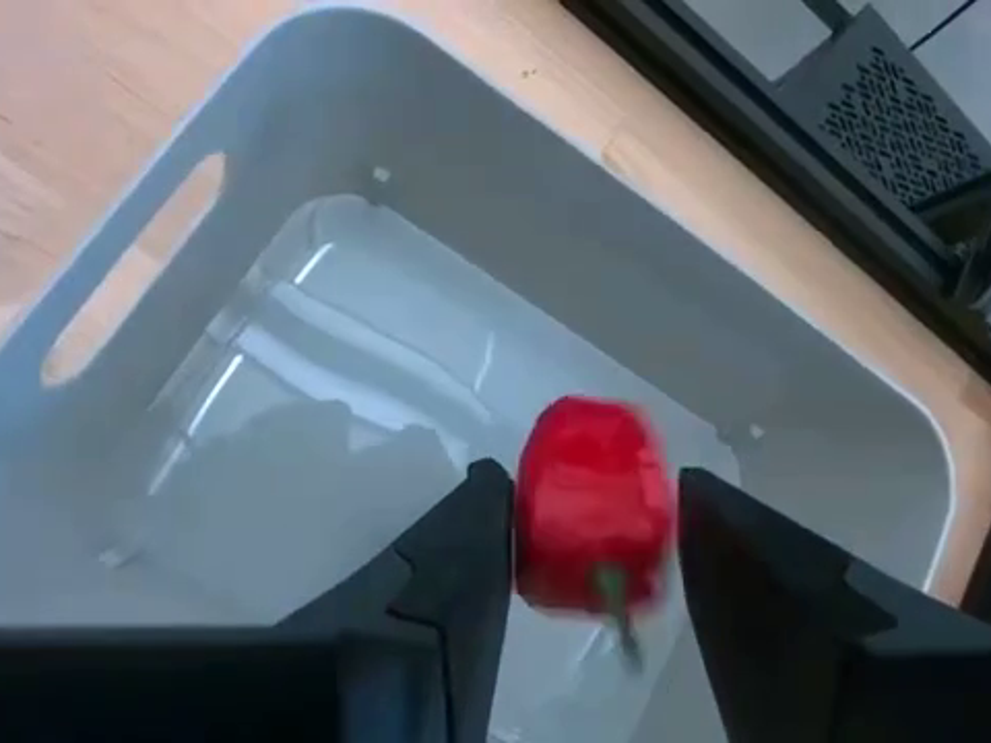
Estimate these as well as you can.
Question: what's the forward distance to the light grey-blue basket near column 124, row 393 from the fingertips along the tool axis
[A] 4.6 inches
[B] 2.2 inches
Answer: [B] 2.2 inches

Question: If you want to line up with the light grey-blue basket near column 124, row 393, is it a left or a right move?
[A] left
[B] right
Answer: [A] left

